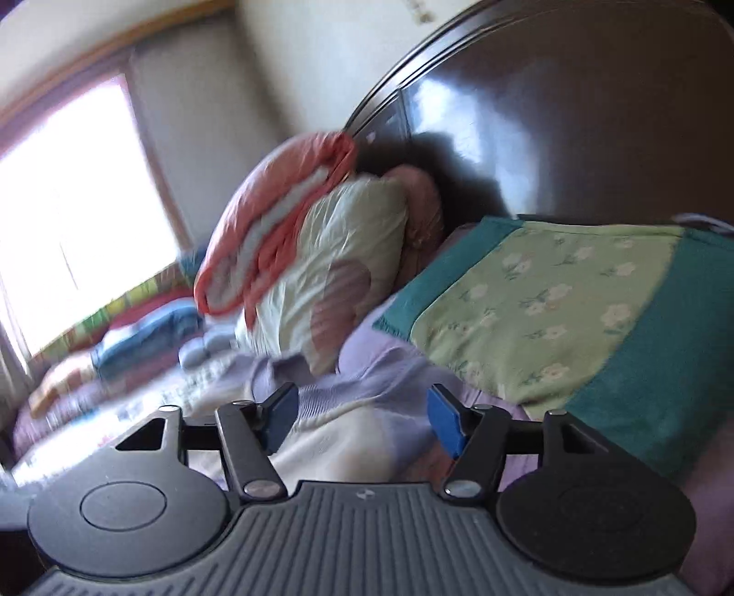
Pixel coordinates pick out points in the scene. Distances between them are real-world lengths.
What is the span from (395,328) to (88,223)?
1.997 m

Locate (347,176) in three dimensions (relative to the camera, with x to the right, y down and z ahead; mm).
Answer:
(-30, -284, 691)

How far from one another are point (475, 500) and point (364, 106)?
3.386ft

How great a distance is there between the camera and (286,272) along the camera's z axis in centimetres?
70.6

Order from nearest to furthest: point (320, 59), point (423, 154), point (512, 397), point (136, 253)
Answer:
point (512, 397) < point (423, 154) < point (320, 59) < point (136, 253)

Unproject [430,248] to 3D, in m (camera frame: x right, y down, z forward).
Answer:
(0.127, -0.115, 0.624)

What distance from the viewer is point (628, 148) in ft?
0.929

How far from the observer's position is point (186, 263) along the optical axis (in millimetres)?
1605

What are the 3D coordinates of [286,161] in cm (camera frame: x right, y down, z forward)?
(-18.2, -35.7, 75.4)

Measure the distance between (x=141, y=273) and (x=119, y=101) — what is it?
111.8 centimetres

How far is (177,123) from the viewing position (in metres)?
1.505

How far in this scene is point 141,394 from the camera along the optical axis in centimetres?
105.5

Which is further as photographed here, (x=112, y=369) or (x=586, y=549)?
(x=112, y=369)

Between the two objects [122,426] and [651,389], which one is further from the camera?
[122,426]

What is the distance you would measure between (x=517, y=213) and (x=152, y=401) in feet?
3.583

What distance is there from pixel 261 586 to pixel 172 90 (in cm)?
222.0

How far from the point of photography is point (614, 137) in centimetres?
29.4

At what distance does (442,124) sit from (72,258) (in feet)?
6.684

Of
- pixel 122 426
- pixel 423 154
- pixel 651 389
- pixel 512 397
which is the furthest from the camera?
pixel 122 426

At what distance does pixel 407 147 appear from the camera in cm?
72.7

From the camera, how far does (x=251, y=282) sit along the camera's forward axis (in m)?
0.805

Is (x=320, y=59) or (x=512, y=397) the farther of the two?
(x=320, y=59)

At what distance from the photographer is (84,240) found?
1.473 meters
